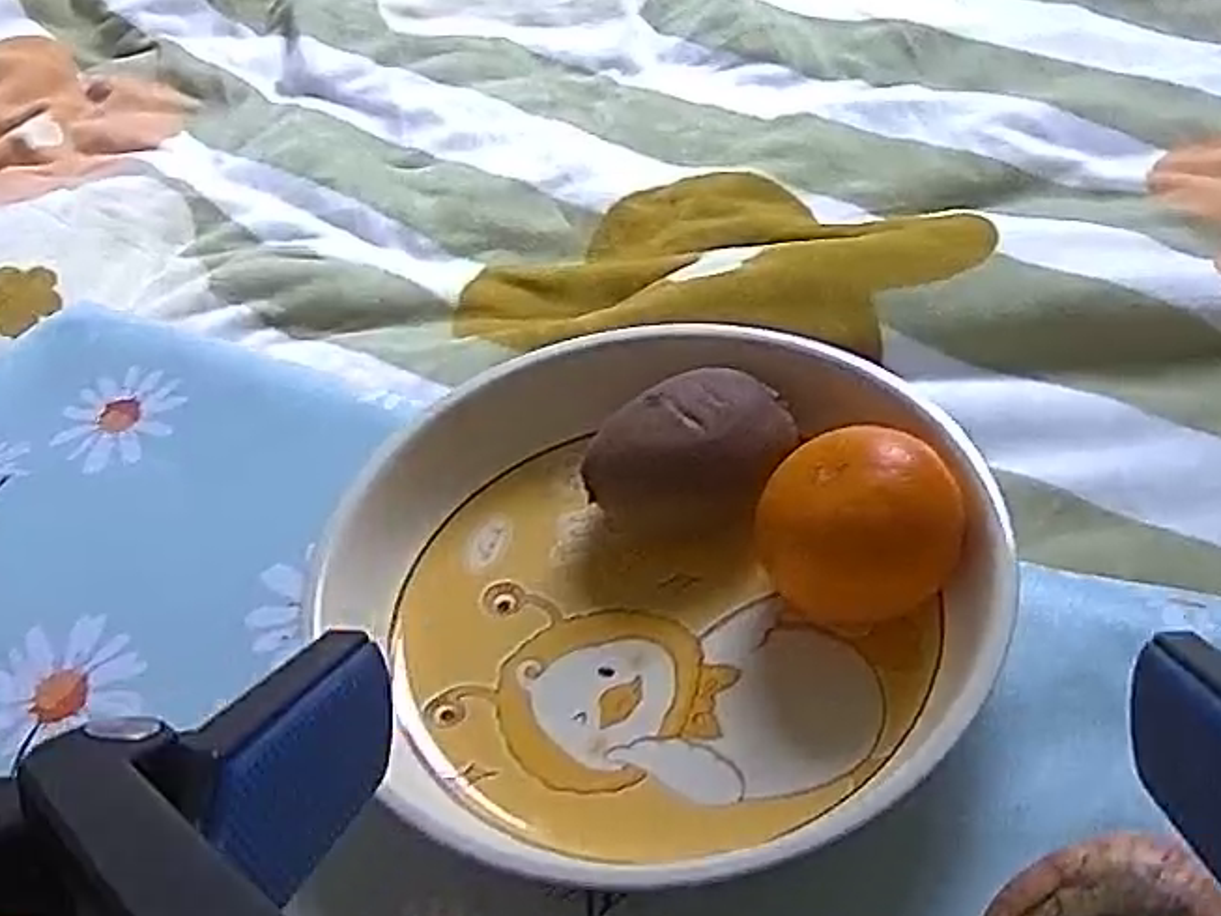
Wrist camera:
breadth of the orange = 57 millimeters.
the bowl vs the orange nearer = The orange.
